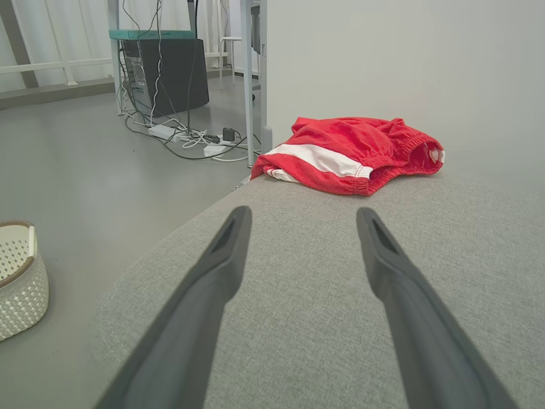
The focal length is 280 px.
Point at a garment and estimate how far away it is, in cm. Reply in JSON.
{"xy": [348, 155], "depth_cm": 37.6}
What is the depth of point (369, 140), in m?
0.409
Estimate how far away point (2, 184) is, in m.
1.109
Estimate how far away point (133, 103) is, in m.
1.832
